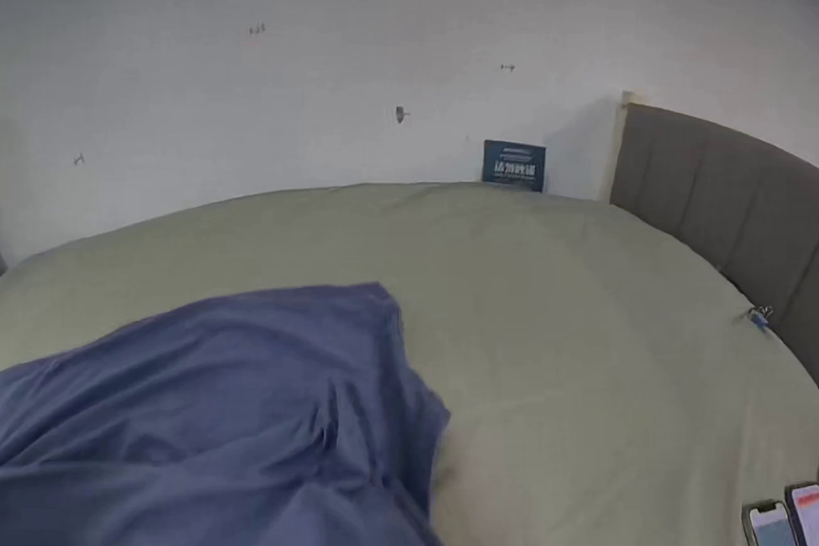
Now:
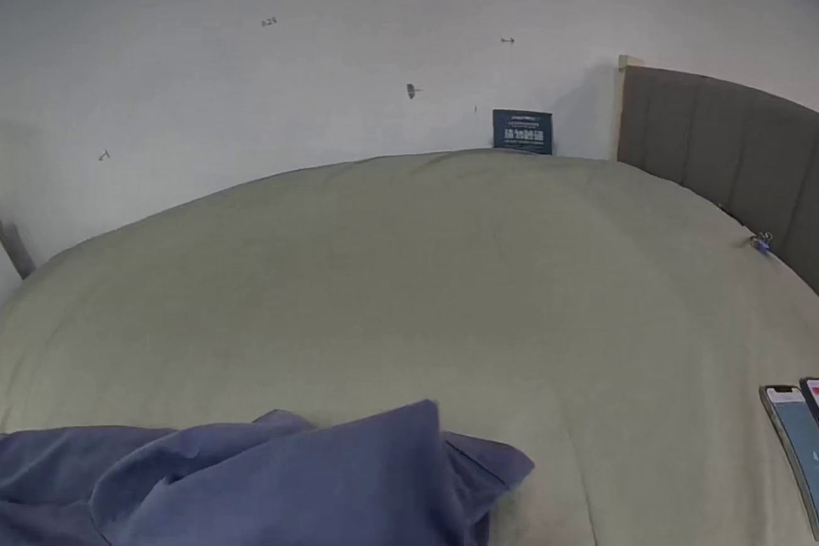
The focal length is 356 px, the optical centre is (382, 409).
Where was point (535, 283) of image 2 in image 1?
[514, 381]
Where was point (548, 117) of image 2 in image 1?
[541, 151]
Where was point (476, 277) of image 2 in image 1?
[448, 369]
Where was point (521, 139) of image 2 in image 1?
[511, 173]
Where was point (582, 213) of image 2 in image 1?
[573, 277]
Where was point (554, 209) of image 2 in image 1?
[543, 271]
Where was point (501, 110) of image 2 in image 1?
[493, 140]
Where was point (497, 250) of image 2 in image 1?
[476, 330]
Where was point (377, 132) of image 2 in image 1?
[362, 156]
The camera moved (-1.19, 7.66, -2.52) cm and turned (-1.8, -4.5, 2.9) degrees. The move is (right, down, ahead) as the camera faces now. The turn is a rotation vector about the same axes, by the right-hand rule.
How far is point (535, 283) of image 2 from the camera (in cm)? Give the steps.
Same point in image 1: (514, 381)
Lens distortion: too large to triangulate
Estimated depth ≈ 29.4 cm
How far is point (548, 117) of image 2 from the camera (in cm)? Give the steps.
Same point in image 1: (541, 151)
Lens distortion: too large to triangulate
Estimated depth ≈ 70.3 cm
